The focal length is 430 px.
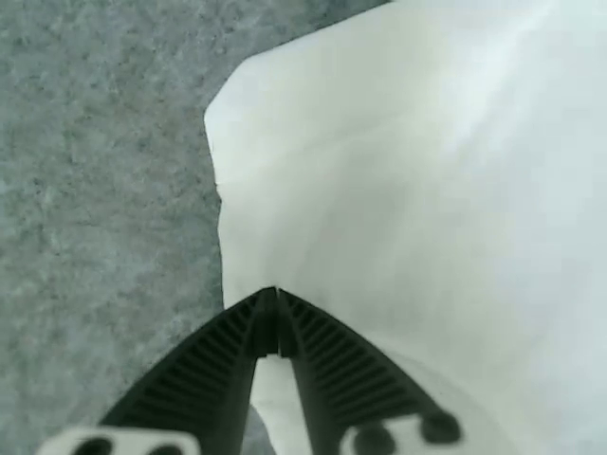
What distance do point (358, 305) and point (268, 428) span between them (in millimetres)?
48

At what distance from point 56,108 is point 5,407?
0.366 feet

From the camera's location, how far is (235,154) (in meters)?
0.140

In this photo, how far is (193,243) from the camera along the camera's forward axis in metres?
0.147

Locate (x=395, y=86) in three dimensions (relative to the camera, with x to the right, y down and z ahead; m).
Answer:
(0.030, -0.044, 0.135)

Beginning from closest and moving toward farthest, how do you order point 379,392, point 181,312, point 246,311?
point 379,392 < point 246,311 < point 181,312

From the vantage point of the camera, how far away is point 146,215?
15.0 cm

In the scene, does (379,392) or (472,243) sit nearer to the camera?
(379,392)

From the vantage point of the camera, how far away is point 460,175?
0.125 meters

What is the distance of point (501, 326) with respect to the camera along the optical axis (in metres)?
0.121

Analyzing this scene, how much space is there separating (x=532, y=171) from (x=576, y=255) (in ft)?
0.089

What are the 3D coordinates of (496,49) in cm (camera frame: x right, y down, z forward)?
(6.0, -5.5, 13.2)

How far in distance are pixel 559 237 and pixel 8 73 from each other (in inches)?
7.91

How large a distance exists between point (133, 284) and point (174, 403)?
0.074 meters

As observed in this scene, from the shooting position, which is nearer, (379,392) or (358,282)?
(379,392)

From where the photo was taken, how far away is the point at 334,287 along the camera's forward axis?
13.0 cm

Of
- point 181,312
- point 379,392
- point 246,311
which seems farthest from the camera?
point 181,312

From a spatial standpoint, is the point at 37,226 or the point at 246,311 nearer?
the point at 246,311

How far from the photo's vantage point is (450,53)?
13.4 centimetres

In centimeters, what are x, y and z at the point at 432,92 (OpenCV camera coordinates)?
(4.1, -4.2, 13.4)

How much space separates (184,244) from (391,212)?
0.231 feet

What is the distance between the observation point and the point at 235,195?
0.140m

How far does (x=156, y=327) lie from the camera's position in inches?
5.80
